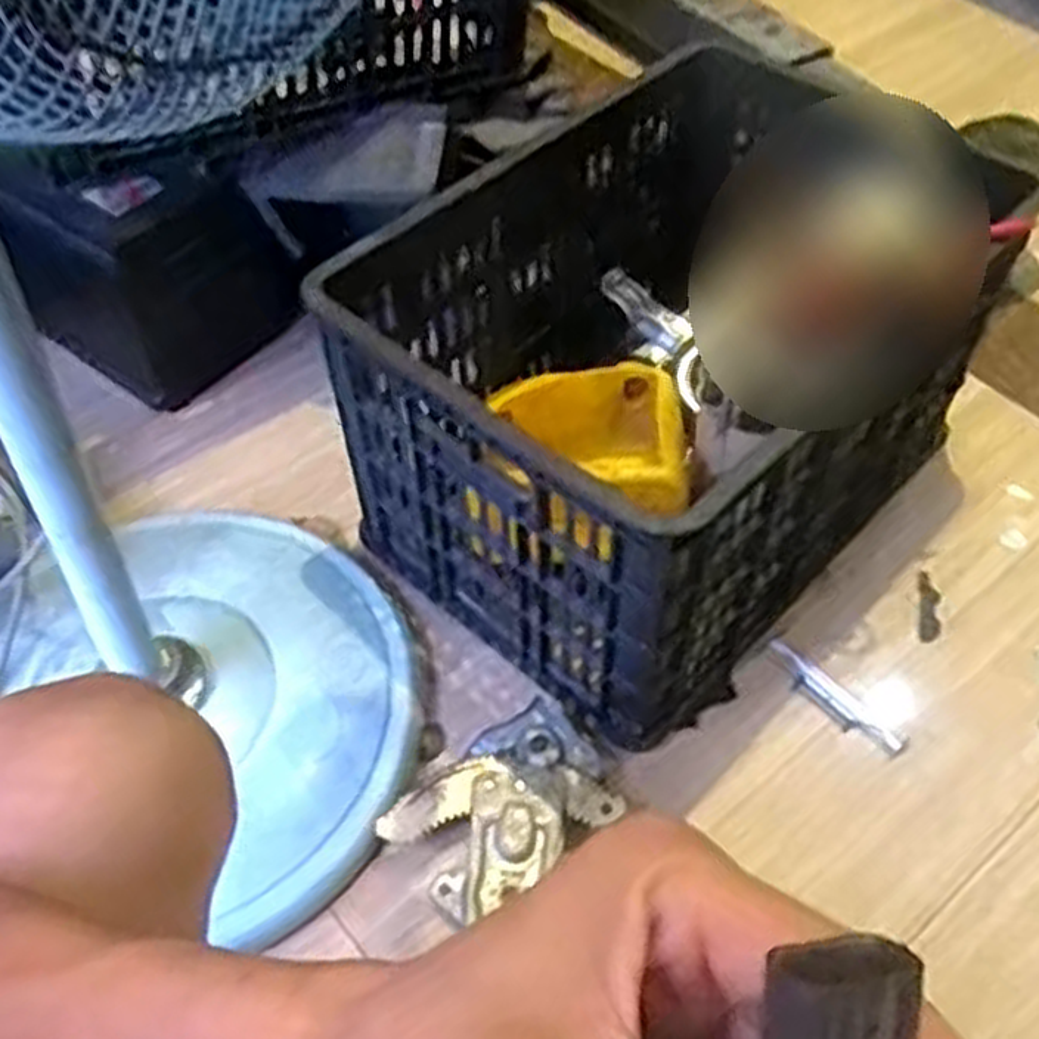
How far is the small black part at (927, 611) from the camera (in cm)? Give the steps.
Endpoints: (926, 571), (927, 643)
True size ≈ 6.1 cm
Size in the image = √((927 - 926)² + (643 - 571)²) = 72 px
Focal length ≈ 1100 px
Distance from the camera = focal length · true size / size in the image = 1100 · 6.1 / 72 = 93.2 cm
